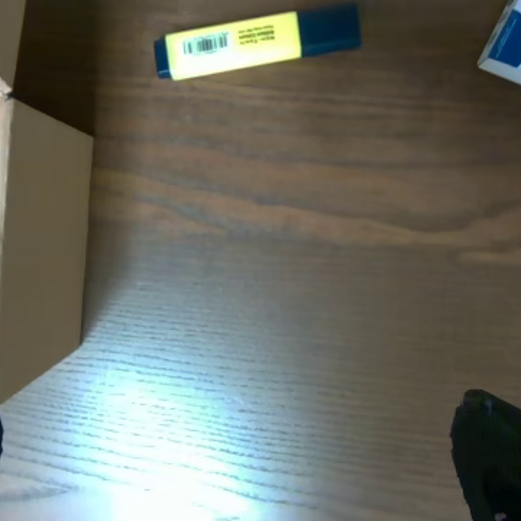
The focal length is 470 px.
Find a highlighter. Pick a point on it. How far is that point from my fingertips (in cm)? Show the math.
Where the fingertips would meet: at (219, 430), depth ≈ 9.5 cm
Highlighter: at (213, 49), depth ≈ 26.4 cm
Ahead = object depth − fingertip depth = 26.4 − 9.5 = 16.9 cm
Right of the fingertips ≈ -0.3 cm
Down from the fingertips ≈ -15.3 cm
Total distance = √(ahead² + right² + down²) = √(16.9² + (-0.3)² + (-15.3)²) = 22.8 cm
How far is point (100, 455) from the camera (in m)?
0.307
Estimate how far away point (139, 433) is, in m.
0.303
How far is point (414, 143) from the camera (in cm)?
27.2
